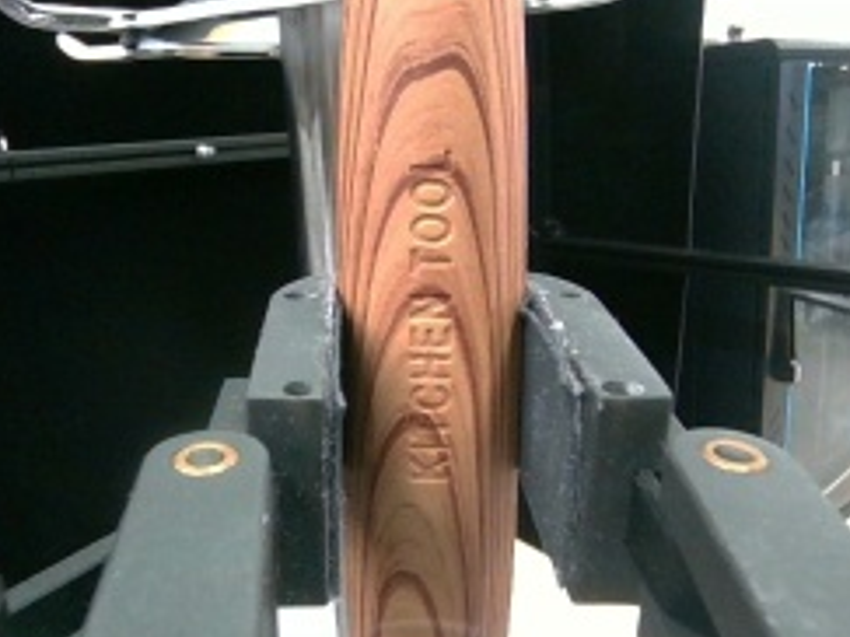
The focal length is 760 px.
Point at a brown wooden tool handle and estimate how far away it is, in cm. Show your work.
Location: (431, 131)
Edges: (344, 305), (516, 309)
Size in pixels = √((516 - 344)² + (309 - 305)²) = 172 px
True size ≈ 2.2 cm
Depth = focal length × true size / size in pixels = 760 × 2.2 / 172 = 9.7 cm
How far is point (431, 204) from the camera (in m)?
0.092
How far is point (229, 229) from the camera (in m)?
1.254
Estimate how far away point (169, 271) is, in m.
1.212
